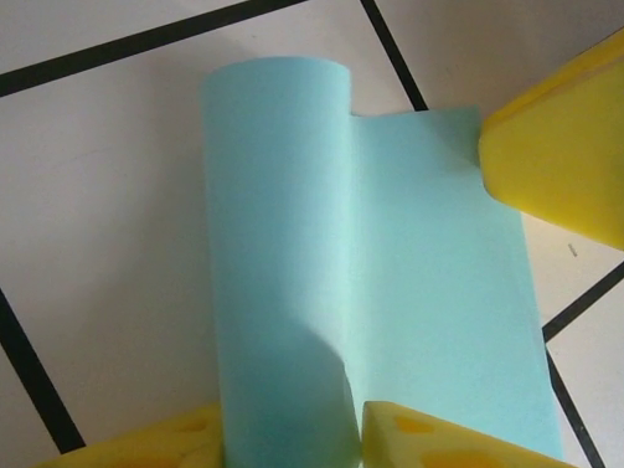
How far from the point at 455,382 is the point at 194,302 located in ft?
0.205

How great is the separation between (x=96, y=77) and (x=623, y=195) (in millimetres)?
96

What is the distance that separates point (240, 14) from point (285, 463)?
3.53 inches

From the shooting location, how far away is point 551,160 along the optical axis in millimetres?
93

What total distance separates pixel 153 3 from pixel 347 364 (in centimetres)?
8.5

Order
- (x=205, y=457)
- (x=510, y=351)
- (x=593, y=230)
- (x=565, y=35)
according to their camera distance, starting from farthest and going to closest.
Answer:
1. (x=565, y=35)
2. (x=510, y=351)
3. (x=593, y=230)
4. (x=205, y=457)

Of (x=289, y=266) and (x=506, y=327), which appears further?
(x=506, y=327)

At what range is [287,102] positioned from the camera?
0.253 ft

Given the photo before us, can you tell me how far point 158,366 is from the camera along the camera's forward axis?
0.290 ft

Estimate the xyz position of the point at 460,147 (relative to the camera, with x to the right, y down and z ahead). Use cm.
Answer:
(3.7, -2.2, 12.4)

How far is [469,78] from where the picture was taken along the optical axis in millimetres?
129

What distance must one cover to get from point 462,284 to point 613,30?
0.102 m

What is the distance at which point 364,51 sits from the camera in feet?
0.386

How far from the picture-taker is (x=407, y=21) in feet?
0.408

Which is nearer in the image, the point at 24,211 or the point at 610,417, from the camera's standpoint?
the point at 24,211

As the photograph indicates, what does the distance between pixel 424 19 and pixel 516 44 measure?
0.030 m

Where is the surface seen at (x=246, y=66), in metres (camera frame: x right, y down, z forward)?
(-0.010, -0.026, 0.077)

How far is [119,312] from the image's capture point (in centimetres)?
8.7

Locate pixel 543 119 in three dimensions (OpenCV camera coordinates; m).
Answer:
(0.043, -0.021, 0.092)

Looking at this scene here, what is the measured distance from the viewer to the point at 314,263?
77 millimetres

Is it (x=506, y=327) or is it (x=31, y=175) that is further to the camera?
(x=506, y=327)

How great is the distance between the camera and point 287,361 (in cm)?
7.4

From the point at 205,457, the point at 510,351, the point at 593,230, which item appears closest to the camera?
the point at 205,457
